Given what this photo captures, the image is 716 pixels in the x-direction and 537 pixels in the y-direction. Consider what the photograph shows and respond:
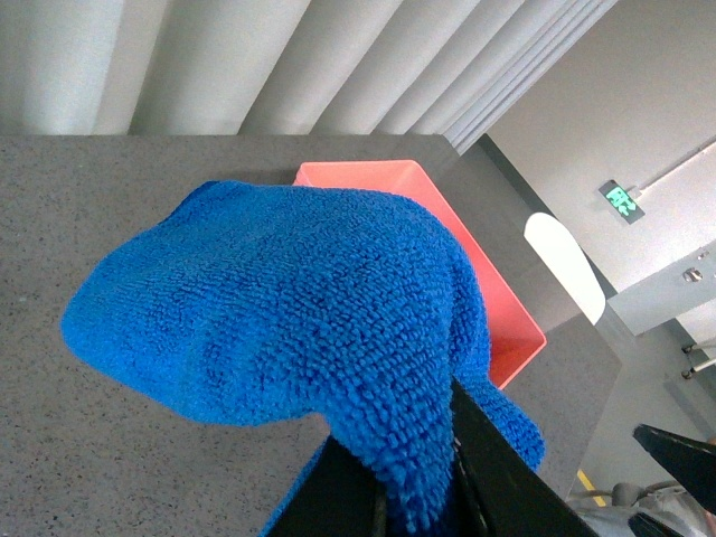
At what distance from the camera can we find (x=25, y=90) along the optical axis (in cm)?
42.9

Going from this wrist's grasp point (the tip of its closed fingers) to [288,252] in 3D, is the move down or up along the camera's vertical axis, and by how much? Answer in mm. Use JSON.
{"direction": "up", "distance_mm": 27}

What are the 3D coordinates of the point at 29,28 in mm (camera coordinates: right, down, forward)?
(-282, -213, 382)

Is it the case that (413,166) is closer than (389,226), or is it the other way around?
(389,226)

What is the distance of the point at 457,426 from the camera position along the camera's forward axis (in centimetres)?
7.2

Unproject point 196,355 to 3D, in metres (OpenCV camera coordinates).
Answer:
(-0.035, 0.017, 0.097)

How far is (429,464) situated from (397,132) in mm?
984

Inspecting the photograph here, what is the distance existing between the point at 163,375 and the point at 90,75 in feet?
1.41

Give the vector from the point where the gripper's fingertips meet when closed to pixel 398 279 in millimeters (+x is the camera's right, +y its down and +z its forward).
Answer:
(-1, -21, -14)

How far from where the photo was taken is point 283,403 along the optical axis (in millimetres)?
76

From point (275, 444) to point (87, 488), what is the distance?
0.505ft

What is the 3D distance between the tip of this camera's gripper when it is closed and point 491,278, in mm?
565

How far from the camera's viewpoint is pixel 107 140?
1.664ft

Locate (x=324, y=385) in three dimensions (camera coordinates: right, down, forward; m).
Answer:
(-0.005, 0.017, 0.071)

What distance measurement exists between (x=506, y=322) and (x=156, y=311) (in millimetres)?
590

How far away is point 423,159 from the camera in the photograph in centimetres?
100.8

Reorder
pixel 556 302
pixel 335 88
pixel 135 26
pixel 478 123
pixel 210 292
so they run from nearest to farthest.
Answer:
pixel 210 292, pixel 135 26, pixel 335 88, pixel 556 302, pixel 478 123

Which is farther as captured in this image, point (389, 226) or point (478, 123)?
point (478, 123)

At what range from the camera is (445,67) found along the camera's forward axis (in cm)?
83.3

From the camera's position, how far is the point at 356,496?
59mm

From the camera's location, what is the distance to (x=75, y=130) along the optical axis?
0.48 metres

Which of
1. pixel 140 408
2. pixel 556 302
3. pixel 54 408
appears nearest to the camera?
pixel 54 408

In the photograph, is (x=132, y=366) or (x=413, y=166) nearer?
(x=132, y=366)

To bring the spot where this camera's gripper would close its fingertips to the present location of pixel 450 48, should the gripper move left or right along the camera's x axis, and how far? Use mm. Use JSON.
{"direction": "right", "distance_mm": 158}

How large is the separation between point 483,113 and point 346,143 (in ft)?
1.43

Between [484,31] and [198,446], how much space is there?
31.05 inches

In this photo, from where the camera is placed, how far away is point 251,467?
39.2cm
